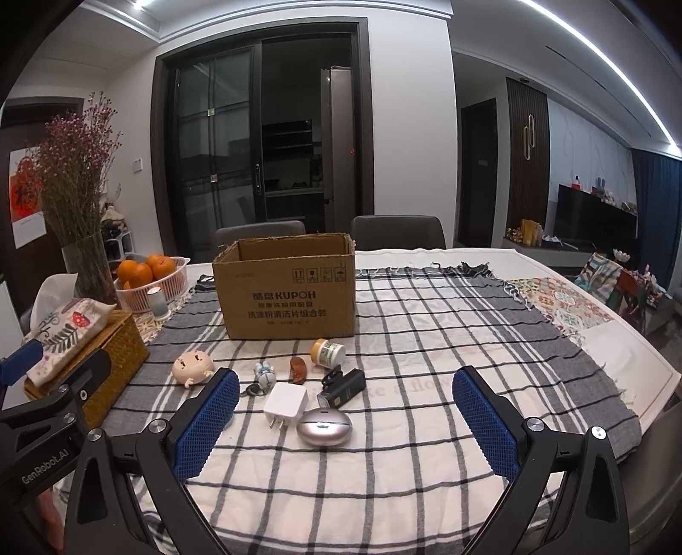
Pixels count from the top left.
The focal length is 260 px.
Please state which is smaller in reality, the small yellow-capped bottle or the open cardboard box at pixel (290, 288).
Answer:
small yellow-capped bottle
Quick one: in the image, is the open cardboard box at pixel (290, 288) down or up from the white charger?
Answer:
up
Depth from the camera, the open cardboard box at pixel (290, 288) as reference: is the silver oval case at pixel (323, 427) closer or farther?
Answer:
closer
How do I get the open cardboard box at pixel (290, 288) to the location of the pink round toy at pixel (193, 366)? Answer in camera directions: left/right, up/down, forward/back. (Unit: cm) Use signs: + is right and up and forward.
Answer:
(-13.7, -11.5, -7.3)
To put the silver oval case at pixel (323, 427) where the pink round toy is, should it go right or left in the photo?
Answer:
left
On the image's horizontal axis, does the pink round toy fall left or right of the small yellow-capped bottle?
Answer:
left
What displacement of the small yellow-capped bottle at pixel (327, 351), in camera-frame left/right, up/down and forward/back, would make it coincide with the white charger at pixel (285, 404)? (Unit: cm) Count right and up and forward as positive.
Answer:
(-4.7, -5.2, -7.1)
